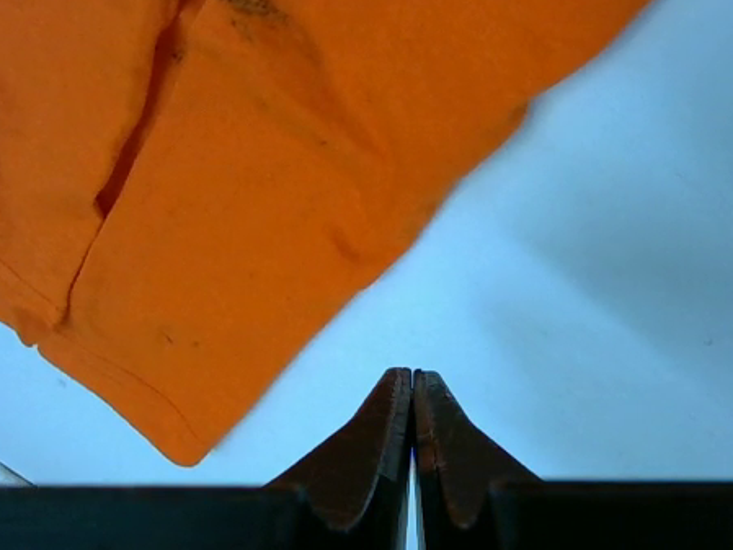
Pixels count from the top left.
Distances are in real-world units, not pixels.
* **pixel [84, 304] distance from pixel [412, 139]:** 145 mm
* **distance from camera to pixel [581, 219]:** 176 mm
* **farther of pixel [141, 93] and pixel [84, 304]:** pixel [84, 304]
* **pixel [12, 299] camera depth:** 251 mm
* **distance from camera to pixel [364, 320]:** 218 mm
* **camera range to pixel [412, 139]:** 171 mm
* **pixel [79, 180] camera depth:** 213 mm
